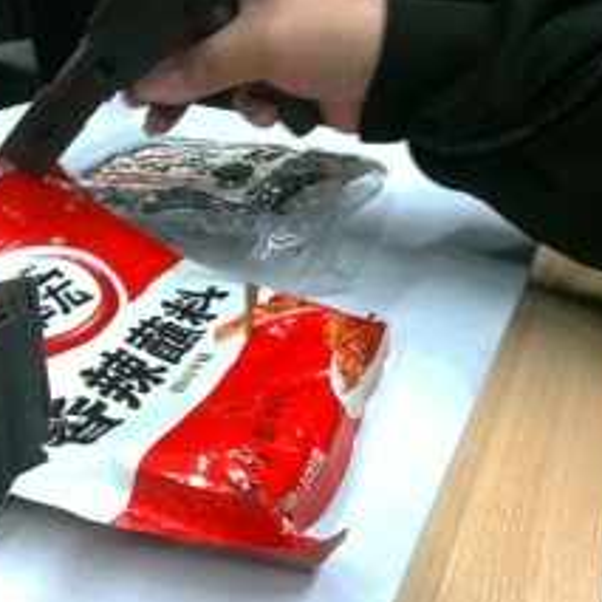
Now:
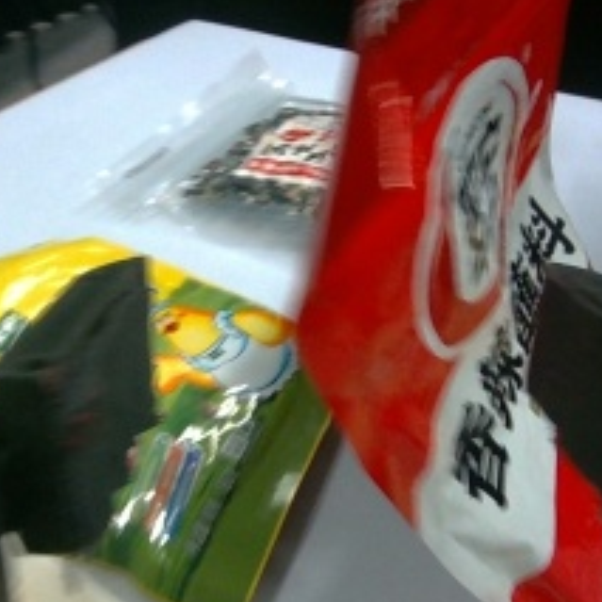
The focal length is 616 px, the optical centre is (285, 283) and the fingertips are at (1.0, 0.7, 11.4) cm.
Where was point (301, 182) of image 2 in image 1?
[137, 187]
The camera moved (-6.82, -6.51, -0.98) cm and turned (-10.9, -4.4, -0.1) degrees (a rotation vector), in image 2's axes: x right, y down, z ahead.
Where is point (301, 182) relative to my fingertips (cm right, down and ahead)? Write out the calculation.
Same point in image 1: (137, 187)
Lens distortion: small
With the camera's turn undone = (137, 187) rotated by (10.9, 4.4, 0.1) degrees = (181, 64)
Parallax in x = 181 - 301 = -120 px
Pixels from centre = 181 - 285 = -104 px
Depth = (focal length * move right - pixels from centre * move ahead) / parallax = (616 * (-6.82) - (-104) * (-0.98)) / (-120) = (-4201.12 - 101.92) / (-120) = -4303.04 / (-120) = 35.9 cm
Right of the camera = (x - centre x) * depth / focal length = (301 - 285) * 35.9 / 616 = 0.9 cm
Down from the camera = (y - centre y) * depth / focal length = (182 - 283) * 35.9 / 616 = -5.9 cm
From the fingertips = (right, down, depth) - fingertips = (0.9, -5.9, 35.9) - (1.0, 0.7, 11.4) = (-0.1, -6.6, 24.5) cm
If I closed now, would that point be between the fingertips? no
